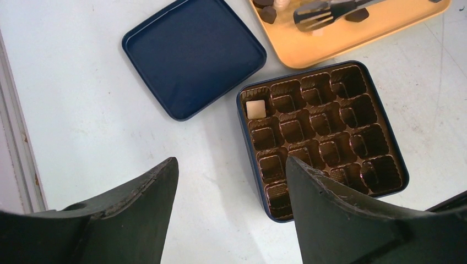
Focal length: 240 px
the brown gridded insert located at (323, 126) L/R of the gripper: right
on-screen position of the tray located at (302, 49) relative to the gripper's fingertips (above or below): above
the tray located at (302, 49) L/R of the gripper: right
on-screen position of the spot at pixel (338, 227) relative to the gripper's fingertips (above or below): below
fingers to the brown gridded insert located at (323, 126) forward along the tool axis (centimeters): 14.4
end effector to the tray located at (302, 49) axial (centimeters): 27.0
